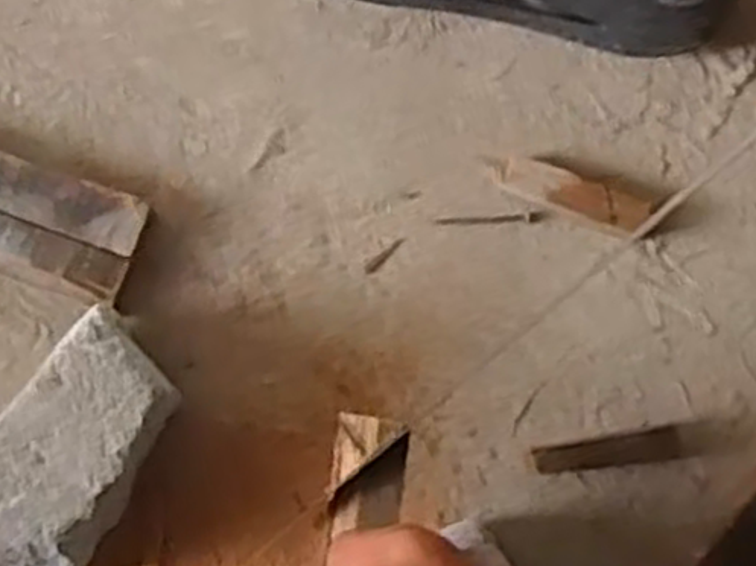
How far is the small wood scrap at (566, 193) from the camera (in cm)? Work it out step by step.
Edges: (490, 167), (650, 217)
Actual size ~ 9.2 cm
Apparent size = sqrt((650 - 490)**2 + (217 - 167)**2) = 168 px
Focal length ~ 1100 px
Depth = focal length * actual size / apparent size = 1100 * 9.2 / 168 = 60.2 cm
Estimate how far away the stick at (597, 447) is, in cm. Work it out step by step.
Edges: (532, 463), (683, 442)
Actual size ~ 7.9 cm
Apparent size = sqrt((683 - 532)**2 + (463 - 442)**2) = 152 px
Depth = focal length * actual size / apparent size = 1100 * 7.9 / 152 = 57.2 cm
